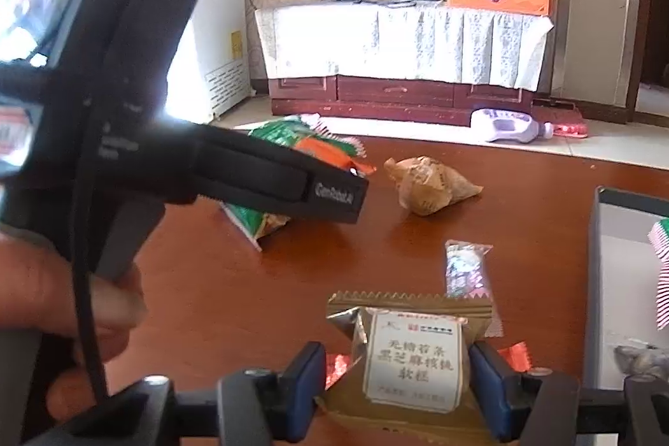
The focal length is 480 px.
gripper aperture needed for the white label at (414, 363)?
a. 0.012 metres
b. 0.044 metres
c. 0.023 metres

c

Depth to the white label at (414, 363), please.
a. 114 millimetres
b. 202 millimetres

a

